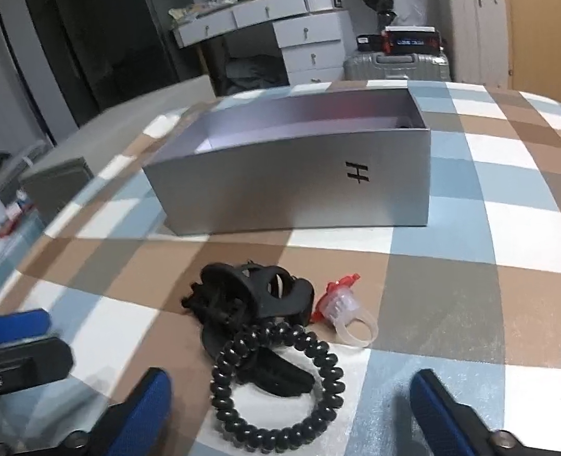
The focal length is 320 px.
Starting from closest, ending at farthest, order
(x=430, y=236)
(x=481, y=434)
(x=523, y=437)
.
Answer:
(x=481, y=434), (x=523, y=437), (x=430, y=236)

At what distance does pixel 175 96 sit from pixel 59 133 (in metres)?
2.821

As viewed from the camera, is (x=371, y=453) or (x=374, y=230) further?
(x=374, y=230)

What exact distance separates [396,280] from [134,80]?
7.709 feet

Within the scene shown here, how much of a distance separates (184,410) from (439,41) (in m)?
1.483

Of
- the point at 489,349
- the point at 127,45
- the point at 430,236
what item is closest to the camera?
the point at 489,349

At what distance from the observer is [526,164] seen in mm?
220

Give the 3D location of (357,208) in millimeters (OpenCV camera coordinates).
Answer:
(47, -13, 191)

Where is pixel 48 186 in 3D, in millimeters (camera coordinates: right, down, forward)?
(-489, -111, 548)

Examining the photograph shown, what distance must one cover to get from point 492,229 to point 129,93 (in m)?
2.447

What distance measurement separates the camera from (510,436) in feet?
0.177

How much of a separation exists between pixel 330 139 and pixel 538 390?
16.0 centimetres

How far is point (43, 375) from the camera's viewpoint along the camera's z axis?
9.6 cm

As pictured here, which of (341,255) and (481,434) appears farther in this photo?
(341,255)

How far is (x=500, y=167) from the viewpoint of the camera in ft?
0.733

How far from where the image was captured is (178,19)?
1.646 m

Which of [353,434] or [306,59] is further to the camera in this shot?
[306,59]

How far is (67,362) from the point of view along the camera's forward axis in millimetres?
107

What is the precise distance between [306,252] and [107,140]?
17.29 inches

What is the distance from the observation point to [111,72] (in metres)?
1.946

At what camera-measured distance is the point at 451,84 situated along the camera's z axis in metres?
0.428

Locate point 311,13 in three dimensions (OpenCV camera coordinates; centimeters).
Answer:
(14.2, -112.1, 138.3)

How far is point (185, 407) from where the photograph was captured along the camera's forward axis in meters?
0.129
